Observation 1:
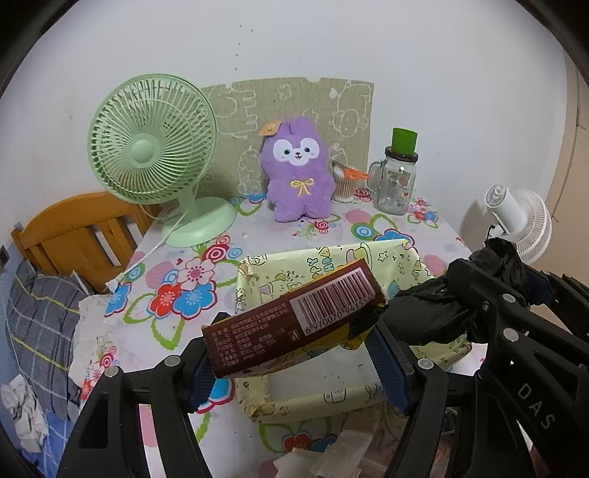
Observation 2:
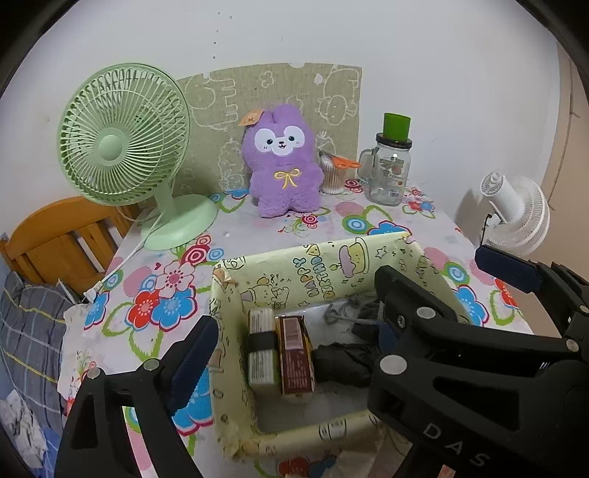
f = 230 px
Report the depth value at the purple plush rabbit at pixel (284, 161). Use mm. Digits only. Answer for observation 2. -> 364
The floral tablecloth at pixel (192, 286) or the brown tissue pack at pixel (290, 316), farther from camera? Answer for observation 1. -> floral tablecloth
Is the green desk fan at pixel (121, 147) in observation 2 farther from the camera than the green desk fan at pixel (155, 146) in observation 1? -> No
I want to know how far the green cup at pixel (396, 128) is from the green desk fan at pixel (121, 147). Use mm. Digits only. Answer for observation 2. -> 431
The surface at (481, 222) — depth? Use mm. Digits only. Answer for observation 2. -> 723
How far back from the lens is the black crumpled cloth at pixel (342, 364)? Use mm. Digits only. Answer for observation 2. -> 184
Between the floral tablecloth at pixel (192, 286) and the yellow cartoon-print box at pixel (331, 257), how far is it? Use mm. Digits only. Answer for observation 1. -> 227
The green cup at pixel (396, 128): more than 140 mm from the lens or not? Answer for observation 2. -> Yes
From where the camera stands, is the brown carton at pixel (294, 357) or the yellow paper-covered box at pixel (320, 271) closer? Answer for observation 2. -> brown carton
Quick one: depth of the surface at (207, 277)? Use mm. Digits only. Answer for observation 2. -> 310
